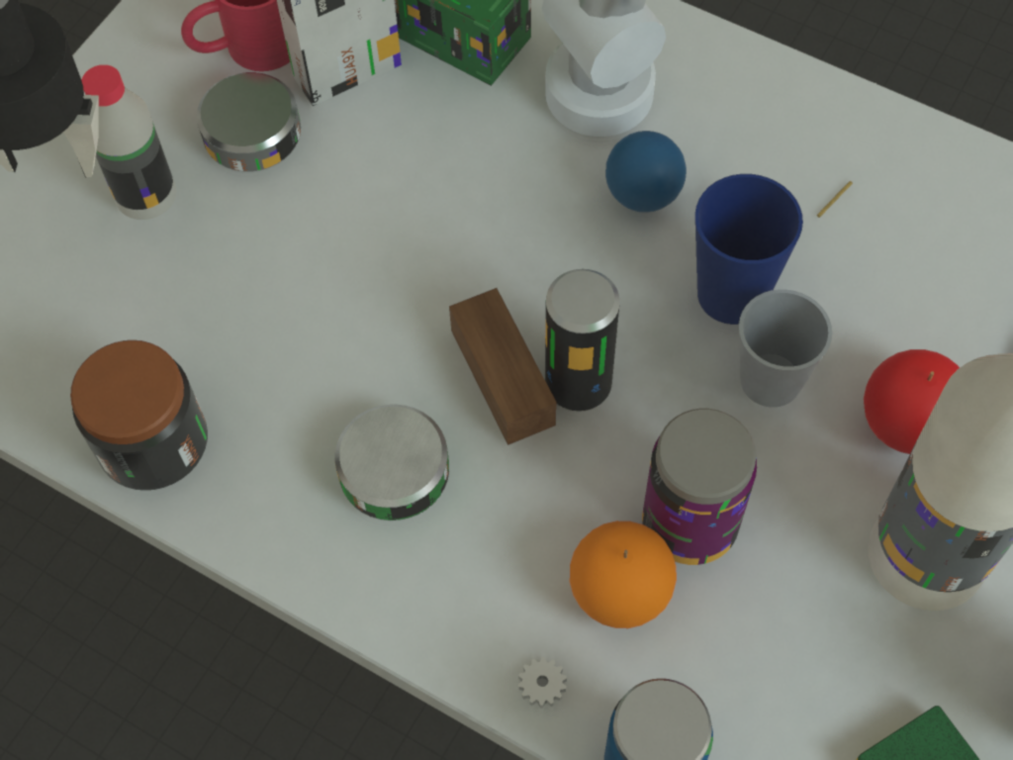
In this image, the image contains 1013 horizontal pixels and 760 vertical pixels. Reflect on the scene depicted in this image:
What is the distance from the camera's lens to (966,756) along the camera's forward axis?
106.0cm

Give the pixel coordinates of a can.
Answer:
(248, 122)

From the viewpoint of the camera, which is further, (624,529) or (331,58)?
(331,58)

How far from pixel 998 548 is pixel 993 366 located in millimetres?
167

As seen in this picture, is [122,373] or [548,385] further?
[548,385]

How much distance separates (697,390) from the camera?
122.2 centimetres

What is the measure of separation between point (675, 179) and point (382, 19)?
0.286 meters

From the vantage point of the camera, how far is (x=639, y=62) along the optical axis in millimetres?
1274

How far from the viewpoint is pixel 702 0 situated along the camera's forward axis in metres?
2.300

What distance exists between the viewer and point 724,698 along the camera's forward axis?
43.63 inches

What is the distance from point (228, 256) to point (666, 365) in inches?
14.69

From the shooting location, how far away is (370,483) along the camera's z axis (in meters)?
1.152

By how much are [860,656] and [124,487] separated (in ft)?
1.857

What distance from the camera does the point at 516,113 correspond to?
53.14 inches

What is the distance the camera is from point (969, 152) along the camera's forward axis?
1.322 m

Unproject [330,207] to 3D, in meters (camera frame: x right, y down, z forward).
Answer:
(-0.148, -0.146, 1.308)

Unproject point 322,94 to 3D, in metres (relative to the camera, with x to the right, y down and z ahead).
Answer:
(-0.160, -0.248, 1.350)
